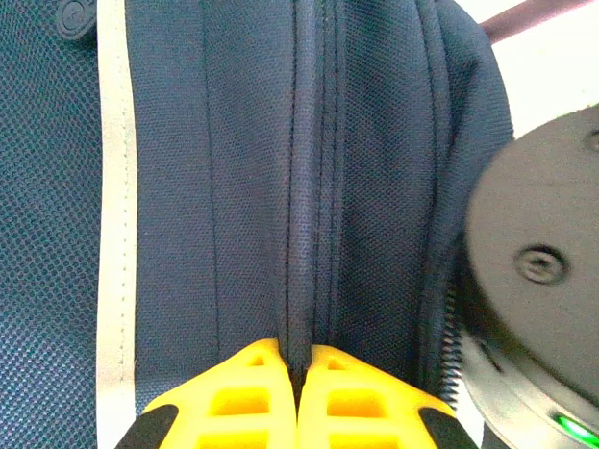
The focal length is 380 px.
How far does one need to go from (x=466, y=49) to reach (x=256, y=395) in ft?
0.36

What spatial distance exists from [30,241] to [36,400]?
0.05 metres

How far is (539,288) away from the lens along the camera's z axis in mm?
55

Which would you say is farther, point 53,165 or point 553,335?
point 53,165

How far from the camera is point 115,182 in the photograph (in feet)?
0.40

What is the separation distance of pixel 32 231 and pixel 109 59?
0.216 ft

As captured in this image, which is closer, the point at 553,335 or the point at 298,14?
the point at 553,335

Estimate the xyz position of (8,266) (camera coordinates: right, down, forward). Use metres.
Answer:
(-0.099, 0.014, 0.126)

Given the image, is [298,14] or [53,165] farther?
[53,165]

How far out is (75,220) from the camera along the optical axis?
130mm

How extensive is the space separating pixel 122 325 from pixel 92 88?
0.283 feet

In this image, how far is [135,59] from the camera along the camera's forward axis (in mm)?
130

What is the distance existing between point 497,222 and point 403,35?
70 millimetres

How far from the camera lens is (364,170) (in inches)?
4.22

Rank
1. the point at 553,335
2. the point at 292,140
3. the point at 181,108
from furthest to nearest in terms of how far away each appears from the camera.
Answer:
1. the point at 181,108
2. the point at 292,140
3. the point at 553,335

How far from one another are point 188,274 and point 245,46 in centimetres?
7.0

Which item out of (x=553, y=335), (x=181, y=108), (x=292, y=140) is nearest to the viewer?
(x=553, y=335)

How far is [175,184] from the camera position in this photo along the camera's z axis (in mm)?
121

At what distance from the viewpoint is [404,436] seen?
0.06m

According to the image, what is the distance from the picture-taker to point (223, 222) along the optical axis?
4.60 inches

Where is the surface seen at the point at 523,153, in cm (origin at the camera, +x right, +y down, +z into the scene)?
(4.0, -1.3, 6.7)

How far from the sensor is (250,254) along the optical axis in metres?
0.11

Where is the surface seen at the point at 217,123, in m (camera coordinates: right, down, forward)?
(-0.026, -0.032, 0.119)
